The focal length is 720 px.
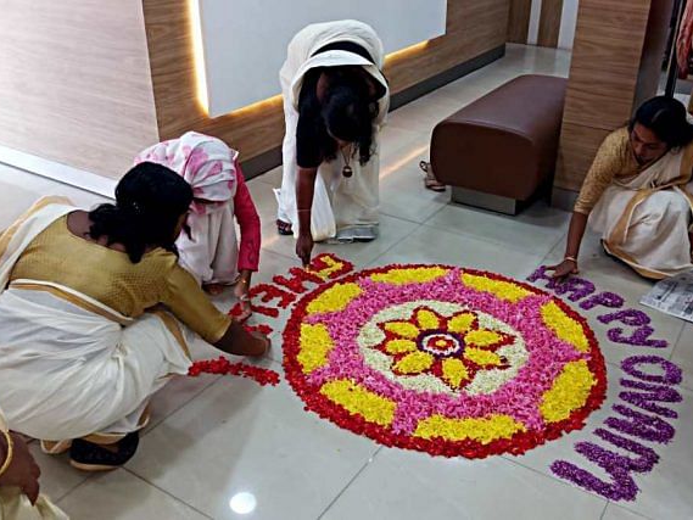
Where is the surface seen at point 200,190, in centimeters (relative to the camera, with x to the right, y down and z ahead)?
(-48, -23, 237)

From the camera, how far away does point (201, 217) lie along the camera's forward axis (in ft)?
8.37

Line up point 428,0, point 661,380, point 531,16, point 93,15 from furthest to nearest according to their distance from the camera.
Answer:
point 531,16 > point 428,0 > point 93,15 > point 661,380

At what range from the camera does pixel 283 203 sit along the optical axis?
10.4 ft

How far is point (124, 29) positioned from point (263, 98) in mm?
806

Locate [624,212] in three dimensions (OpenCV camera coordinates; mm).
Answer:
(1101, -188, 2853)

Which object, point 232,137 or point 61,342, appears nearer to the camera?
point 61,342

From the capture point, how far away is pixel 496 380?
7.36 feet

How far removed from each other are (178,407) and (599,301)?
1.56 meters

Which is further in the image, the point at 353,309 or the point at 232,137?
the point at 232,137

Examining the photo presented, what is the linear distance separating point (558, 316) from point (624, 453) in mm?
678

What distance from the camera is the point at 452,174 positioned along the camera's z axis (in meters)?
3.36

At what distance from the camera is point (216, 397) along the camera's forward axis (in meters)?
2.20

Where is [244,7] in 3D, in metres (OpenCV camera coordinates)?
(-0.48, -1.17, 3.37)

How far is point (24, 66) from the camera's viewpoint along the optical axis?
3531mm

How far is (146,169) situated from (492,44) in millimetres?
4714

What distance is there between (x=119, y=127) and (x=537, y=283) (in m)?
1.98

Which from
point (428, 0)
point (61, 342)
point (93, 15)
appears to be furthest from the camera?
point (428, 0)

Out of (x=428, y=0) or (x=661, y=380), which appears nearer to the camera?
(x=661, y=380)

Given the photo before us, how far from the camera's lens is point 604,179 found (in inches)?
109

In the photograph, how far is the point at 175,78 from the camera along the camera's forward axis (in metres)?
3.21

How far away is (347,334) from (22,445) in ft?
5.01

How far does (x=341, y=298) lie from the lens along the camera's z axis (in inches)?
106
